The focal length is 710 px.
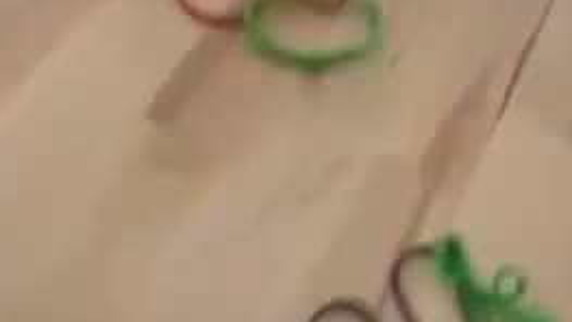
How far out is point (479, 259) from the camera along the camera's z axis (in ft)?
0.957

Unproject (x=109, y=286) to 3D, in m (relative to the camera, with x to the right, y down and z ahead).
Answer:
(-0.063, 0.045, 0.246)

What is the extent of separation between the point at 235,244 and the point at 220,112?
0.060 meters

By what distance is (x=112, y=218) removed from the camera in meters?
0.259

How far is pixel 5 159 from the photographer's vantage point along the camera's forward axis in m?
0.260

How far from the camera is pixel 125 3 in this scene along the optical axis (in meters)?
0.310

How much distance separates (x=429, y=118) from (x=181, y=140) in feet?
0.372

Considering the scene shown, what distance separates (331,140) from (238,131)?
0.040 m

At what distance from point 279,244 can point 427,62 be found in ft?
0.407

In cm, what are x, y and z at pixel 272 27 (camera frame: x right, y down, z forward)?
(-0.6, -5.9, 32.4)

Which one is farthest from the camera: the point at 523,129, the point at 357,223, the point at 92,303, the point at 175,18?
the point at 523,129

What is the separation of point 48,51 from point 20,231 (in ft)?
0.262

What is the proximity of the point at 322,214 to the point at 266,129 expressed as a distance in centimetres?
4.3

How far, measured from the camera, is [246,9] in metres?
0.325

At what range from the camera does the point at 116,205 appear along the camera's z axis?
0.262 m

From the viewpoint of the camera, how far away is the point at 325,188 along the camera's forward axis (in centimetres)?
29.0

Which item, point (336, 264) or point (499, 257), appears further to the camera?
point (499, 257)

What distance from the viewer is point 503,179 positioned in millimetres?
316

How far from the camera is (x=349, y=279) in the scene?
272mm

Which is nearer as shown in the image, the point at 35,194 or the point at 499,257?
the point at 35,194

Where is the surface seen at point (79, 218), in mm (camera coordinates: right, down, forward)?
(-76, 21, 256)

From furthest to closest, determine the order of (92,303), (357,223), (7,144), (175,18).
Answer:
(175,18)
(357,223)
(7,144)
(92,303)

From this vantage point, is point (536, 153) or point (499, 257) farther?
point (536, 153)
